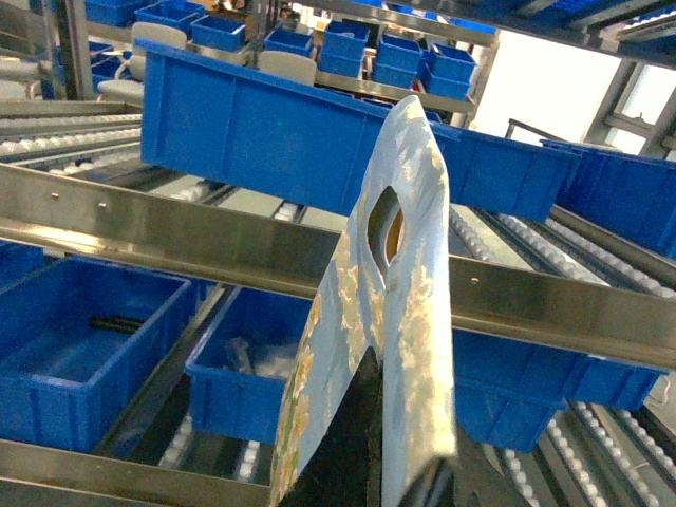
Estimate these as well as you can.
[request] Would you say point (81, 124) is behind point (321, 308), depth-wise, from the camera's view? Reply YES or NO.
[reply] YES
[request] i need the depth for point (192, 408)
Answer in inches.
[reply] 34.1 inches
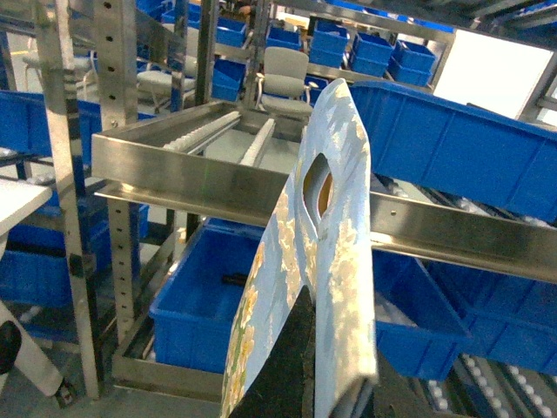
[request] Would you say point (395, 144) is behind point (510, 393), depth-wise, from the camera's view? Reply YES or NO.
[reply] NO
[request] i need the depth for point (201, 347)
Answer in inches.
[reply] 33.3 inches
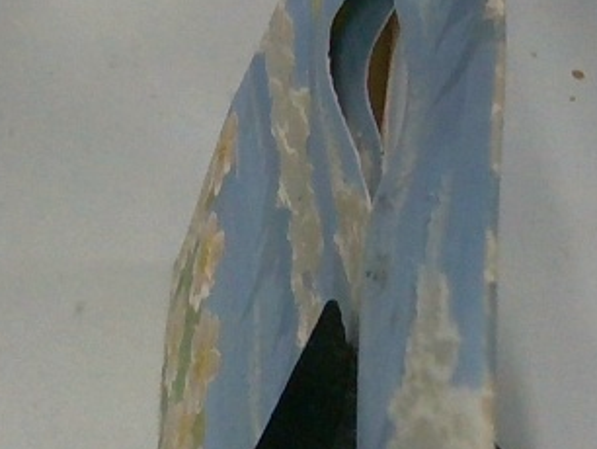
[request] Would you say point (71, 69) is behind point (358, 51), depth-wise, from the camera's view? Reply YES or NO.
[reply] YES
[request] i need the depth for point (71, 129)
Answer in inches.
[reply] 10.2 inches
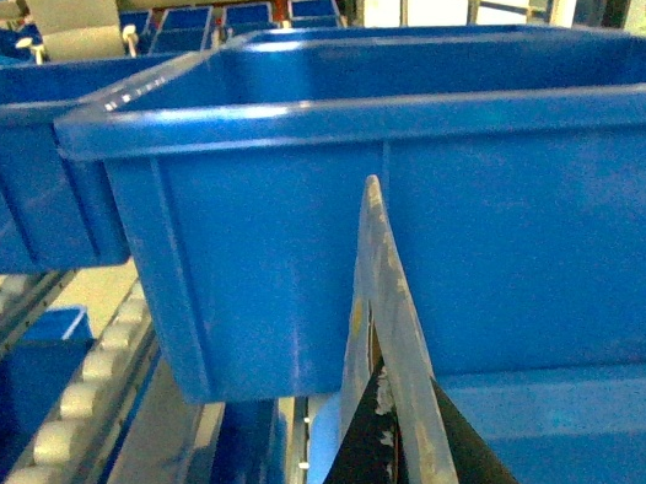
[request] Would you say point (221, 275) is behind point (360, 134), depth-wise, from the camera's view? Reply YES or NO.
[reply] YES
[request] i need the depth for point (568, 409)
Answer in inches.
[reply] 10.6 inches
